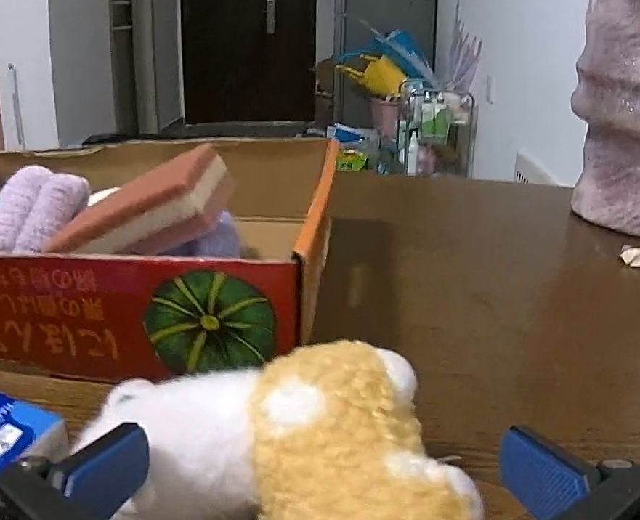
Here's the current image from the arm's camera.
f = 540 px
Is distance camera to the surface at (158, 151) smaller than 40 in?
yes
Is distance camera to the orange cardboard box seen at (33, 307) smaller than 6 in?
no
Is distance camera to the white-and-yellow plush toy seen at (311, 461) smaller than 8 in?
yes
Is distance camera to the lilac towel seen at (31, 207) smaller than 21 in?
yes
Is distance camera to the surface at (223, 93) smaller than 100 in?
no
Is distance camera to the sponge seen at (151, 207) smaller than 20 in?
yes
